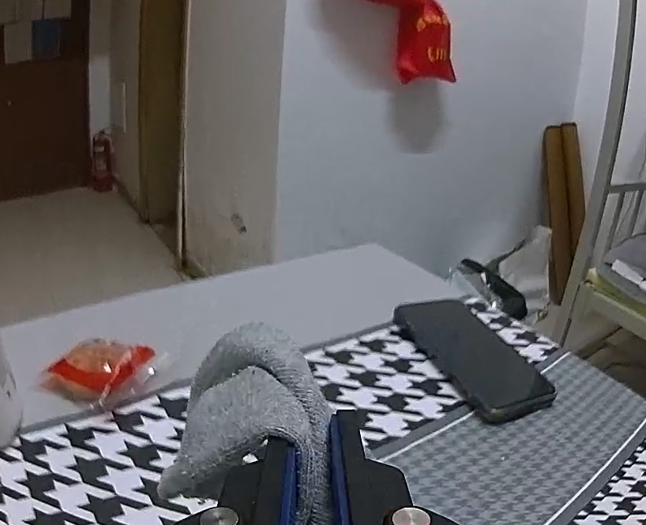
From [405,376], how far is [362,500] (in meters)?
0.308

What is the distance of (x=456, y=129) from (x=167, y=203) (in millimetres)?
1747

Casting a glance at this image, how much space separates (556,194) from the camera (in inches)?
82.73

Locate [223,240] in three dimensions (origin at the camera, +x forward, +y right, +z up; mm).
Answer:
(1809, -375, 85)

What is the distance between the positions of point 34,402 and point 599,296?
1.398 meters

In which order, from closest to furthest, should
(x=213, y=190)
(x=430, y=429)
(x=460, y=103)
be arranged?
(x=430, y=429), (x=460, y=103), (x=213, y=190)

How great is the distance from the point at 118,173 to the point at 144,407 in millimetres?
3294

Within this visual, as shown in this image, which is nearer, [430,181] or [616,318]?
[616,318]

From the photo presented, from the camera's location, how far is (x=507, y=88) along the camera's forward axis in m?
1.781

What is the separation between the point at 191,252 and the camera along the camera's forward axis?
215.2cm

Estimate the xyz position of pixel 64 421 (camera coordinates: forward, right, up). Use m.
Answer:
(0.296, -0.183, -0.110)

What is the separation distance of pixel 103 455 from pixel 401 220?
1.530 m

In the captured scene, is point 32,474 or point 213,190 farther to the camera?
point 213,190

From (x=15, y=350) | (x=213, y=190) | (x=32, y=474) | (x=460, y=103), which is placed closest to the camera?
(x=32, y=474)

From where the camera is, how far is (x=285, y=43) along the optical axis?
1.226m

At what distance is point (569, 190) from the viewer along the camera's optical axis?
6.955ft

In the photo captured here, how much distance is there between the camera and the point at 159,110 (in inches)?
99.47

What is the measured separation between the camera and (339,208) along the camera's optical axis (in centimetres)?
154.3

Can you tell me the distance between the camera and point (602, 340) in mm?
1707

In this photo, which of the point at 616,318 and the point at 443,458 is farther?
the point at 616,318

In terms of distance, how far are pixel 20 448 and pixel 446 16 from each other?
1.547 m

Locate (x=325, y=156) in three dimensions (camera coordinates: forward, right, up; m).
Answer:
(1.443, 0.009, 0.319)

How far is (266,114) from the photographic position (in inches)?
53.74
